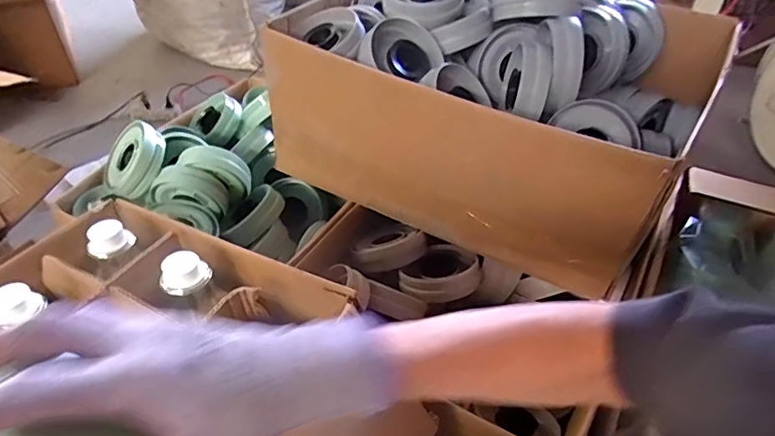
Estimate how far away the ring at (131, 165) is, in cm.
88.2
